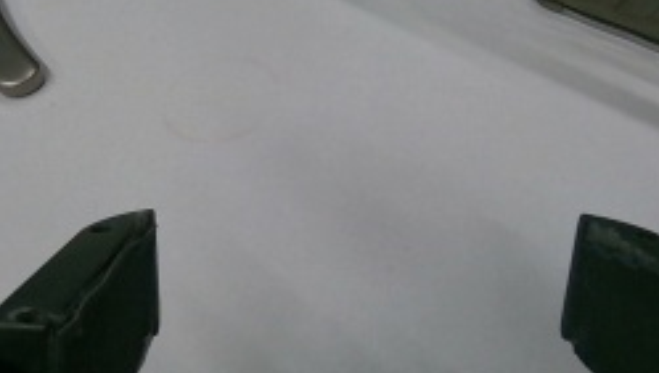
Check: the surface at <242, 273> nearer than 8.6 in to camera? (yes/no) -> yes
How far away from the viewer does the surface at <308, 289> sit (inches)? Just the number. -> 5.7
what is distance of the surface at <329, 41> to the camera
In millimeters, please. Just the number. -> 202
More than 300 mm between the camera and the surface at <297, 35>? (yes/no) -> no
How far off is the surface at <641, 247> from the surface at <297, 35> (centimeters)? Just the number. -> 14.8
